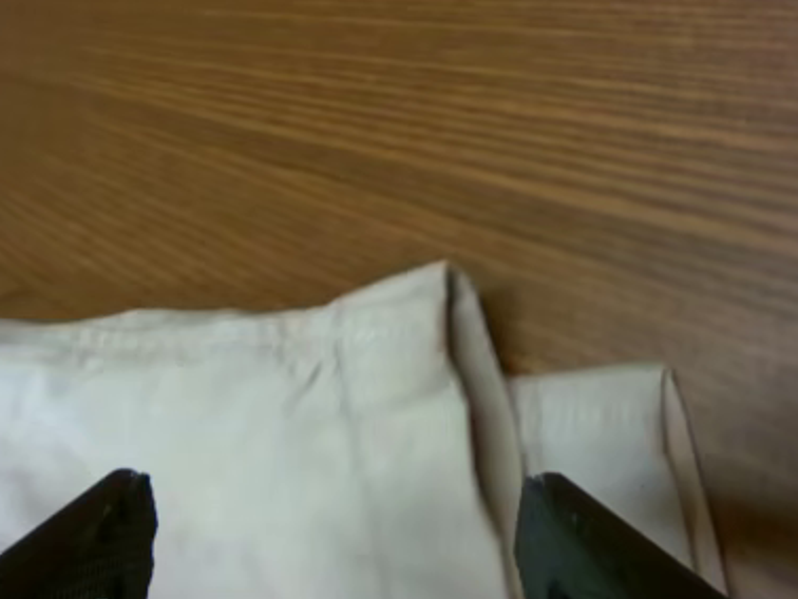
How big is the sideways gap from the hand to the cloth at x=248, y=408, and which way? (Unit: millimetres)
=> 23 left
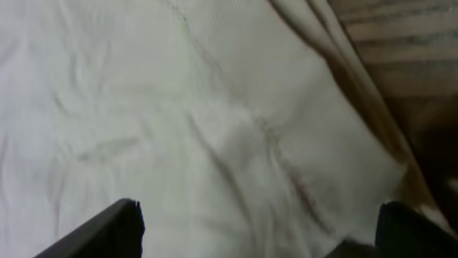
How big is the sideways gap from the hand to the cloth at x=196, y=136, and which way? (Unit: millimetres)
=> 22 left
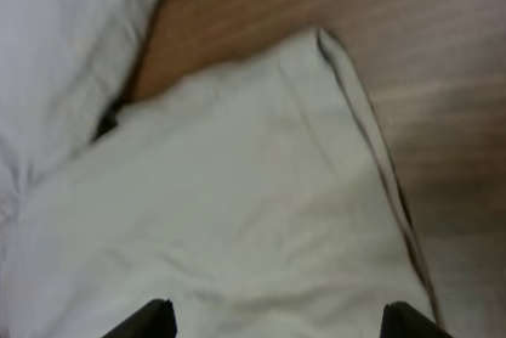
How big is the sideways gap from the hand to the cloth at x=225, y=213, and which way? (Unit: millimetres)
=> 39 left
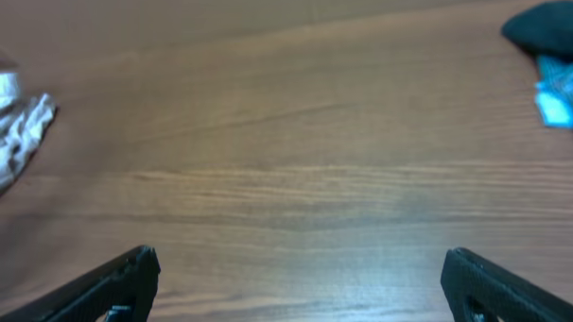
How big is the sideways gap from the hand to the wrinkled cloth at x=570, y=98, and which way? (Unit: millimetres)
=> 318 right
